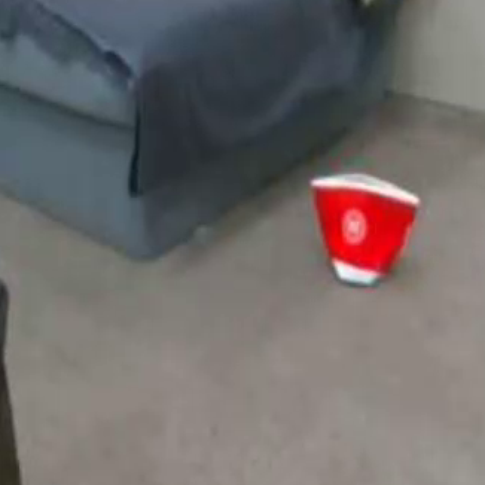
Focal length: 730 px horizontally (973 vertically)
the red-and-white paper bowl at (365, 213), width
I need it in mm. Number only. Answer: 129
Please tell me the depth of the red-and-white paper bowl at (365, 213) as seen from the camera. I need it in mm. Number only. Answer: 1017
